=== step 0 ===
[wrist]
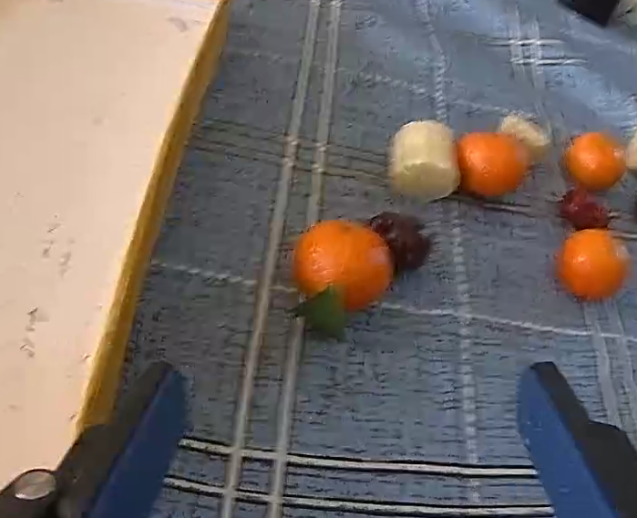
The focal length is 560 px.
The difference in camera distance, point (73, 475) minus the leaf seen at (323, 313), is -134 millimetres.
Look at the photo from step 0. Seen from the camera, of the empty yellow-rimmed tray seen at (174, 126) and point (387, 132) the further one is point (387, 132).
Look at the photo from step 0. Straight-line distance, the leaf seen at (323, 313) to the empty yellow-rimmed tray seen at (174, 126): 90 millimetres.
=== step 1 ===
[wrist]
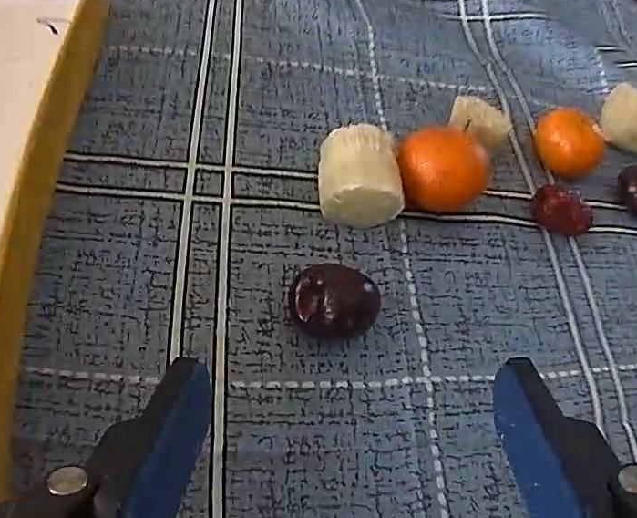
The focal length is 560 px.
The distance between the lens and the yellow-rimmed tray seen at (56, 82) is 169 millimetres.
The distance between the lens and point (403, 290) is 205 millimetres.
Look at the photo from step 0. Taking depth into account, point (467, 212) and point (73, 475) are 234 millimetres apart.
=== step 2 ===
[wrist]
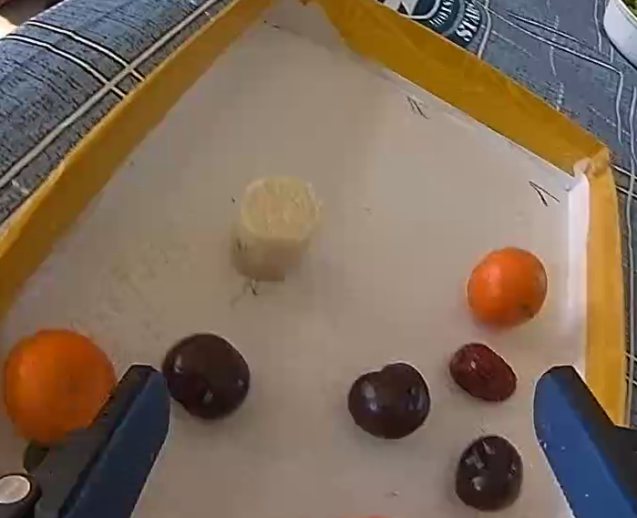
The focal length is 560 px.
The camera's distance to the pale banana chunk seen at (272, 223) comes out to 204 millimetres.
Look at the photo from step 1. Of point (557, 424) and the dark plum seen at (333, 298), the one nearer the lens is point (557, 424).
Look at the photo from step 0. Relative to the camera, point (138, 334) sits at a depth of 197 millimetres.
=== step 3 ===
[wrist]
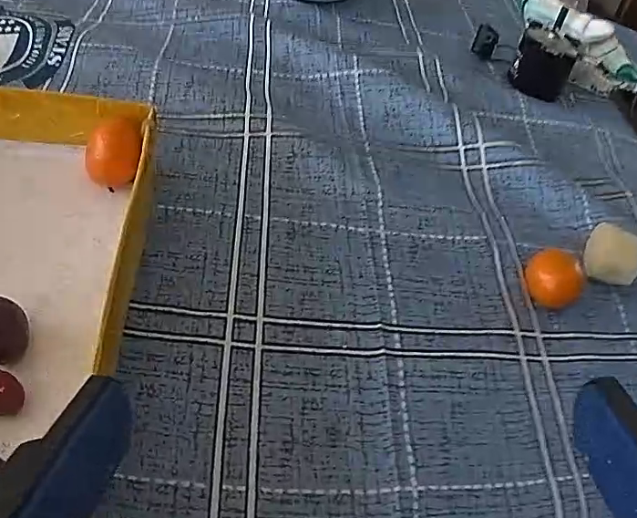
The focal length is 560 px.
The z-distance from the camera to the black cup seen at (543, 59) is 458 millimetres.
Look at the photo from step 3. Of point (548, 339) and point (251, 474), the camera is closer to point (251, 474).
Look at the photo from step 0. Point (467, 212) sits 273 millimetres from the camera.
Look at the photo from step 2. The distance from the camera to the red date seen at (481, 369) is 220 millimetres.
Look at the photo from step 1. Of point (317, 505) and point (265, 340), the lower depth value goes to point (317, 505).
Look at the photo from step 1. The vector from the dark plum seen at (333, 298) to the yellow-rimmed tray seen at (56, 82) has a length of 118 millimetres.
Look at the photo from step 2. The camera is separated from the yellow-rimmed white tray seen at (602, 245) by 273 millimetres.
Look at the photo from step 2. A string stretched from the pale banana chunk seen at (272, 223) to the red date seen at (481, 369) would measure 103 millimetres.
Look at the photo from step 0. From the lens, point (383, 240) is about 214 millimetres away.
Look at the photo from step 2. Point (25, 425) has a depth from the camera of 140 millimetres.
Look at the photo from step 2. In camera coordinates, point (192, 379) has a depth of 172 millimetres.
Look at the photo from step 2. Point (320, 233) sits 248 millimetres from the camera.
